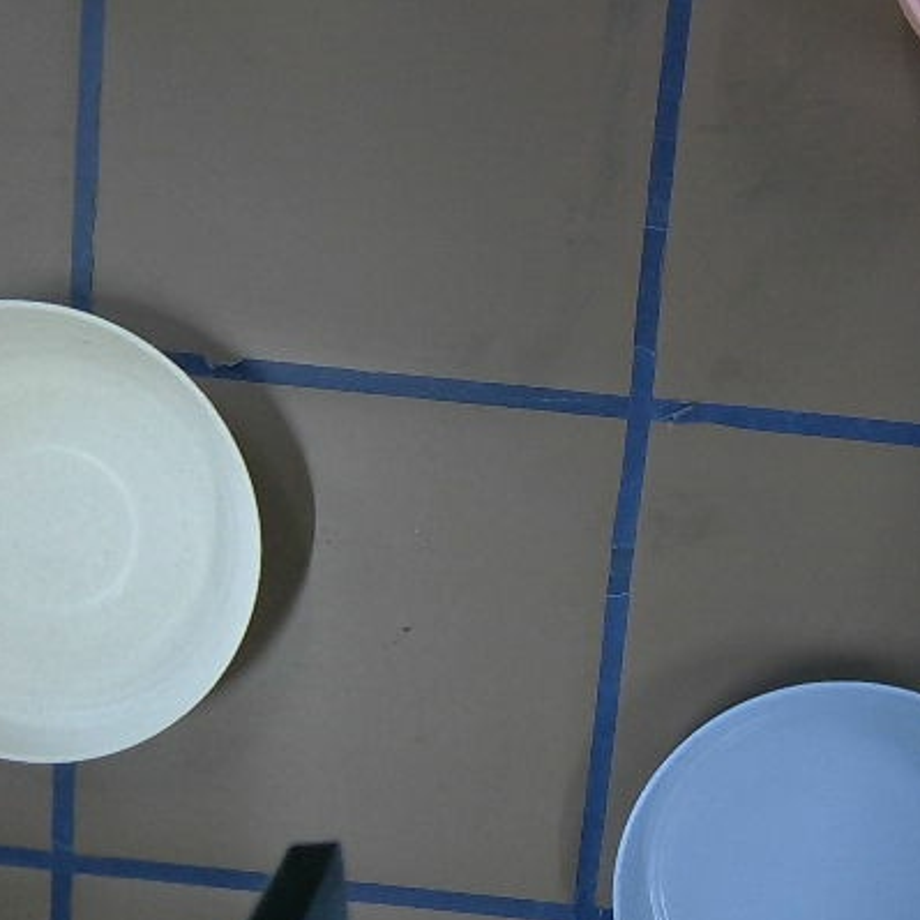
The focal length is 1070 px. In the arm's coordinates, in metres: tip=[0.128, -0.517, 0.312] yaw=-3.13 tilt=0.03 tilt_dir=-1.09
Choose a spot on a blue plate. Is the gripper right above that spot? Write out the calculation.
Blue plate: at (808, 856)
Where the gripper would land: (625, 545)
Offset right in the image ≈ 0.080 m
Offset up in the image ≈ -0.147 m
Image right, in the arm's axes = (cos(yaw), sin(yaw)) = (cos(-3.13), sin(-3.13)) = (-1.000, -0.012)
Image up, in the arm's axes = (-sin(yaw), cos(yaw)) = (0.012, -1.000)
Move = offset right * image right + offset up * image up = 0.080 * (-1.000, -0.012) + (-0.147) * (0.012, -1.000) = (-0.082, 0.146) m
New position = tip + move = (0.128, -0.517) + (-0.082, 0.146) = (0.046, -0.371) m
Length of the move = sqrt((-0.082)^2 + 0.146^2) = 0.167 m
Lined up (within 0.02 m)? 0.167 >= 0.02, so no
